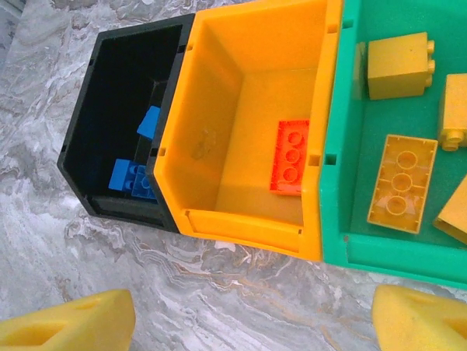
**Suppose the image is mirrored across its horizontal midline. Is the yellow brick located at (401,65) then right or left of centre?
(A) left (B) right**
(B) right

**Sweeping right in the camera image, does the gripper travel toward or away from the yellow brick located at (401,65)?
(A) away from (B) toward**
(B) toward

